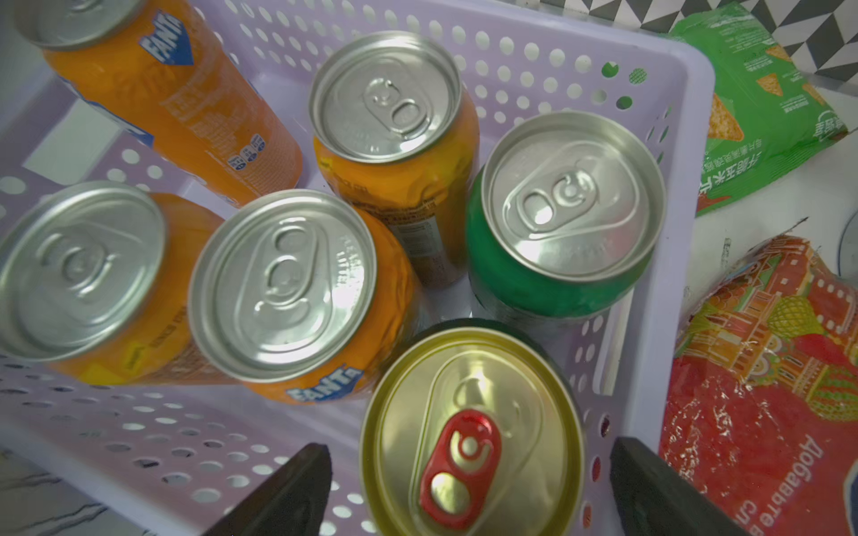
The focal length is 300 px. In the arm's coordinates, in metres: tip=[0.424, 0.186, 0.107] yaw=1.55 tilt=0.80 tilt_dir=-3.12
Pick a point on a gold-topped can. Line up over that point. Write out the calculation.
Gold-topped can: pixel (468, 417)
Where the gripper would land: (455, 452)
Error right in the picture ≈ 0.004 m
Error up in the picture ≈ 0.011 m
Picture right, in the arm's axes = (cos(yaw), sin(yaw)) = (cos(1.55), sin(1.55)) = (0.021, 1.000)
Picture up, in the arm's axes = (-sin(yaw), cos(yaw)) = (-1.000, 0.021)
Move = error right × picture right + error up × picture up = 0.004 × (0.021, 1.000) + 0.011 × (-1.000, 0.021) = (-0.011, 0.004) m
New position = tip + move = (0.424, 0.186) + (-0.011, 0.004) = (0.413, 0.190) m
Distance to move = √((-0.011)² + 0.004²) = 0.012 m
Lined up to begin with (within 0.02 m)? 0.012 < 0.02, so yes
